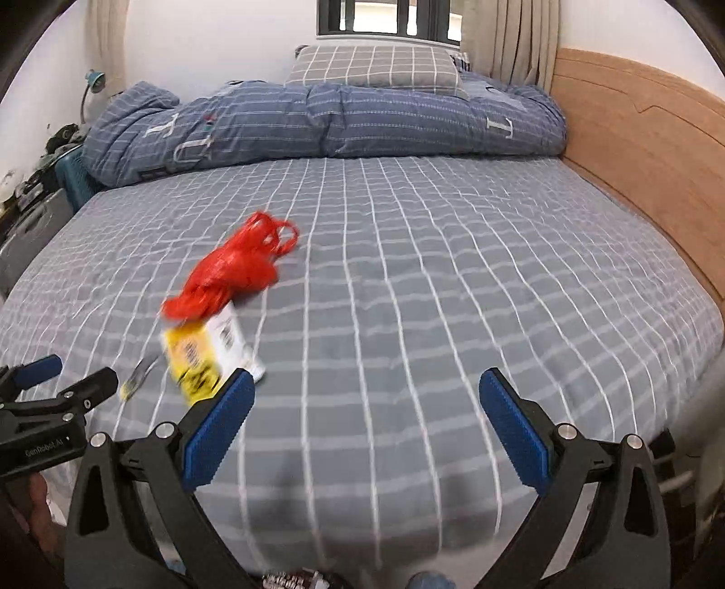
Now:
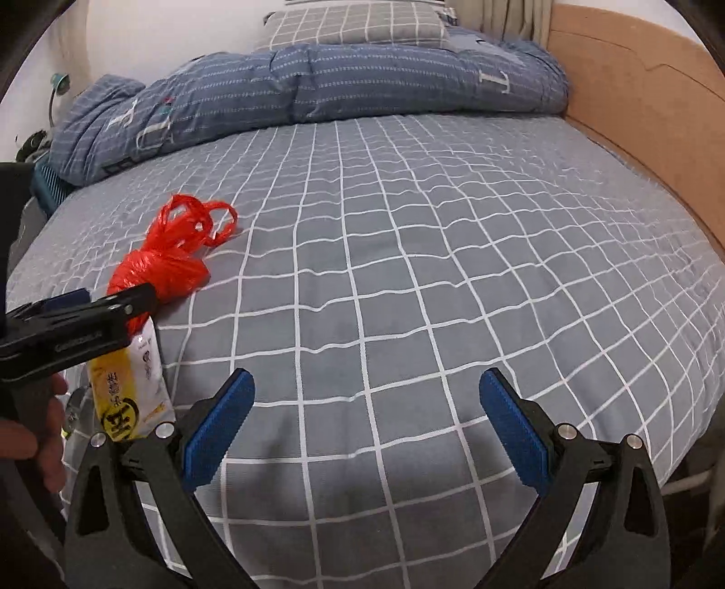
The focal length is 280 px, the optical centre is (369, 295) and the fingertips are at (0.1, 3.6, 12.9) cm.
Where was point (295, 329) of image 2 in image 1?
[353, 319]
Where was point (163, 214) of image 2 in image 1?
[249, 225]
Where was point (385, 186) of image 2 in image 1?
[409, 222]
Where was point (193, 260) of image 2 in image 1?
[267, 263]
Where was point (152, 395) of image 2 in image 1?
[234, 361]
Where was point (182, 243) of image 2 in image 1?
[256, 249]
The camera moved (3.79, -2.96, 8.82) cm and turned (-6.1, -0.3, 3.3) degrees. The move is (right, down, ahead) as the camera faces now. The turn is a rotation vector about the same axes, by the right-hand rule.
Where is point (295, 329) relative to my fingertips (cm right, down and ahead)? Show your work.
Same point in image 1: (353, 319)
Lens distortion: small
Corrected for the turn = (353, 319) rotated by (6.1, 0.3, -3.3) degrees = (355, 290)
Shift in x = 355 - 295 = 60 px
Pixels from centre = 355 - 369 = -14 px
Depth = (focal length * move right - pixels from centre * move ahead) / shift = (280 * 3.79 - (-14) * 8.82) / 60 = (1061.2 - (-123.48)) / 60 = 1184.68 / 60 = 19.7 cm
Right of the camera ≈ -5.4 cm
Down from the camera ≈ 2.5 cm
Offset = (right, down, depth) - fingertips = (-5.4, 2.5, 19.7) - (0.1, 3.6, 12.9) = (-5.5, -1.1, 6.8) cm
Would closing now pinch that exact spot? no
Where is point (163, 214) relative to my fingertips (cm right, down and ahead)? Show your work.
Same point in image 1: (249, 225)
Lens distortion: too large to triangulate
Depth by eye ≈ 18.2 cm
Right of the camera ≈ -17.5 cm
Down from the camera ≈ -6.8 cm
Offset = (right, down, depth) - fingertips = (-17.5, -6.8, 18.2) - (0.1, 3.6, 12.9) = (-17.6, -10.4, 5.3) cm
Would closing now pinch that exact spot? no
